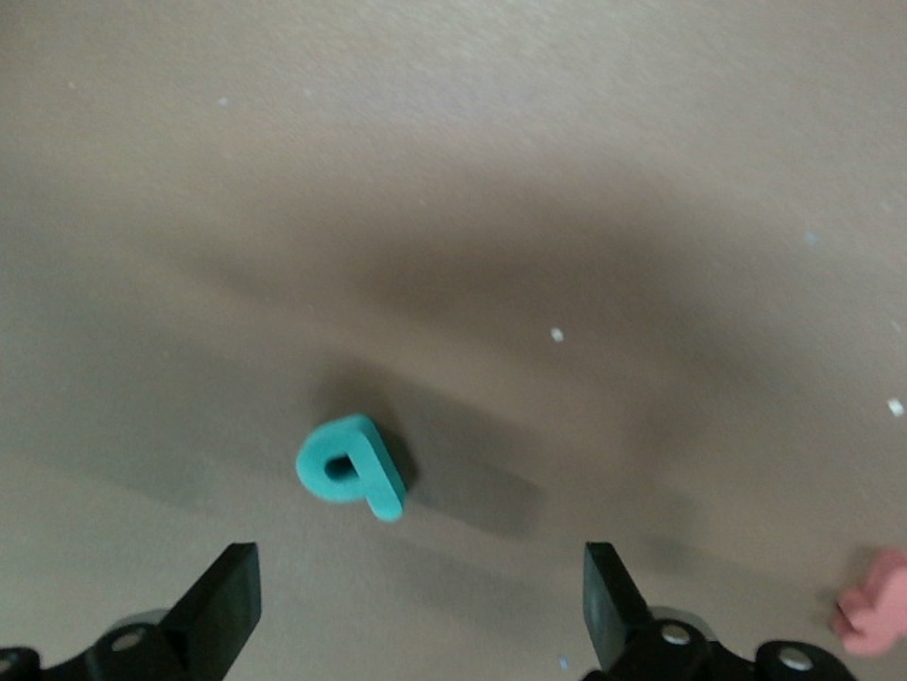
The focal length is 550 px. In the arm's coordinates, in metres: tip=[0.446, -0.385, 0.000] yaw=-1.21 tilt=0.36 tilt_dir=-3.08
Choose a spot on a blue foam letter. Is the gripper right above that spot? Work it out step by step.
Blue foam letter: pixel (345, 464)
Going straight down, the gripper lands at: (427, 536)
Error right in the picture ≈ -0.023 m
Error up in the picture ≈ 0.027 m
Picture right, in the arm's axes = (cos(yaw), sin(yaw)) = (cos(-1.21), sin(-1.21)) = (0.353, -0.936)
Picture up, in the arm's axes = (-sin(yaw), cos(yaw)) = (0.936, 0.353)
Move = error right × picture right + error up × picture up = -0.023 × (0.353, -0.936) + 0.027 × (0.936, 0.353) = (0.017, 0.031) m
New position = tip + move = (0.446, -0.385) + (0.017, 0.031) = (0.463, -0.354) m
Length of the move = √(0.017² + 0.031²) = 0.035 m
Lined up (within 0.02 m)? 0.035 ≥ 0.02, so no
